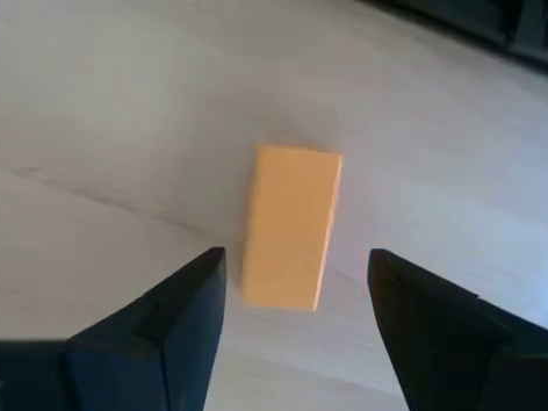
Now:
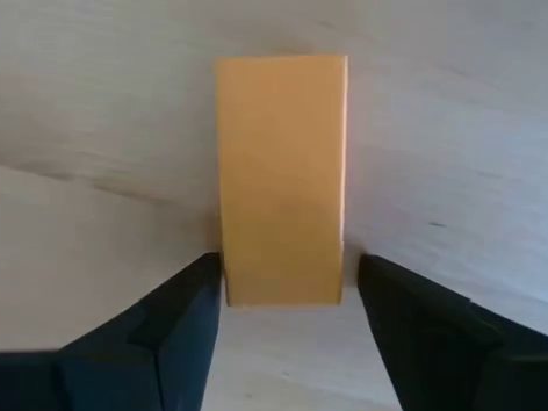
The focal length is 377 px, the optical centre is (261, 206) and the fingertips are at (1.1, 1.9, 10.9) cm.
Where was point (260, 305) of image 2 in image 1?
[266, 303]
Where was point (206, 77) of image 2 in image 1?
[245, 151]
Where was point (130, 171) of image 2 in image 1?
[182, 209]
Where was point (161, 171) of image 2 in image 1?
[204, 211]
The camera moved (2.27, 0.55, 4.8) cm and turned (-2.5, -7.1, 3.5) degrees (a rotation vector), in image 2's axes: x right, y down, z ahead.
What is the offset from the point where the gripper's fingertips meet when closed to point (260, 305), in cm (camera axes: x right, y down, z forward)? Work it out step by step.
In image 1: (266, 303)
Lens distortion: small
Without the rotation = (266, 303) rotated by (2.5, 7.1, -3.5) degrees = (318, 285)
Disparity in x = 318 - 260 = 58 px
Pixels from centre = 318 - 261 = 57 px
Depth = (focal length · move right - pixels from centre · move ahead) / disparity = (377 · 2.27 - 57 · 4.8) / 58 = (855.79 - 273.6) / 58 = 582.19 / 58 = 10.0 cm
Right of the camera = (x - centre x) · depth / focal length = (260 - 261) · 10.0 / 377 = 0.0 cm
Down from the camera = (y - centre y) · depth / focal length = (305 - 206) · 10.0 / 377 = 2.6 cm
Offset = (right, down, depth) - fingertips = (0.0, 2.6, 10.0) - (1.1, 1.9, 10.9) = (-1.1, 0.7, -0.9) cm
Between the fingers? yes
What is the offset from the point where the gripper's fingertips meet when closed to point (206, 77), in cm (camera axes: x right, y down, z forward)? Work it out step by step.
In image 1: (245, 151)
Lens distortion: small
Without the rotation = (245, 151) rotated by (2.5, 7.1, -3.5) degrees = (288, 134)
Disparity in x = 288 - 206 = 82 px
Pixels from centre = 288 - 261 = 27 px
Depth = (focal length · move right - pixels from centre · move ahead) / disparity = (377 · 2.27 - 27 · 4.8) / 82 = (855.79 - 129.6) / 82 = 726.19 / 82 = 8.9 cm
Right of the camera = (x - centre x) · depth / focal length = (206 - 261) · 8.9 / 377 = -1.3 cm
Down from the camera = (y - centre y) · depth / focal length = (77 - 206) · 8.9 / 377 = -3.0 cm
Offset = (right, down, depth) - fingertips = (-1.3, -3.0, 8.9) - (1.1, 1.9, 10.9) = (-2.4, -4.9, -2.0) cm
Between the fingers? no
